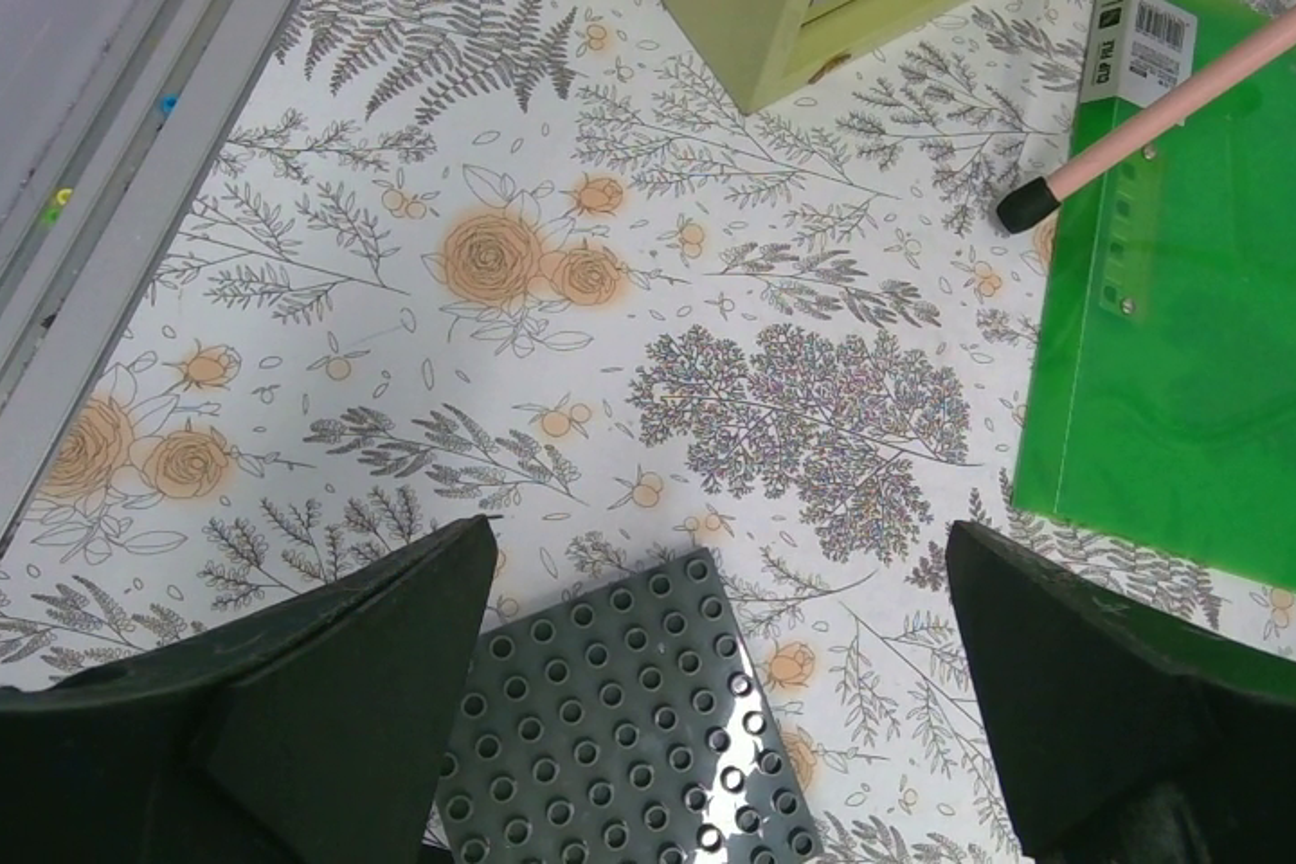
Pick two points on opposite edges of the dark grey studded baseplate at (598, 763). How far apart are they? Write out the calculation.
True span ≈ 12.6 cm
Edge pixels: (443, 824), (764, 700)
Span in the image = √((764 - 443)² + (824 - 700)²) = 344 px
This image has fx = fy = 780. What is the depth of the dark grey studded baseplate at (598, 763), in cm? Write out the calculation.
Distance = focal length · true span / span in the image = 780 · 12.6 / 344 = 28.6 cm
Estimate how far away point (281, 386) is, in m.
0.306
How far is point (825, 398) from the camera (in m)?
0.347
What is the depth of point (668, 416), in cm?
33.2
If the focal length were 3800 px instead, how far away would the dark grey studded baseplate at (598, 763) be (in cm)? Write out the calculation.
Distance = focal length · true span / span in the image = 3800 · 12.6 / 344 = 139.2 cm
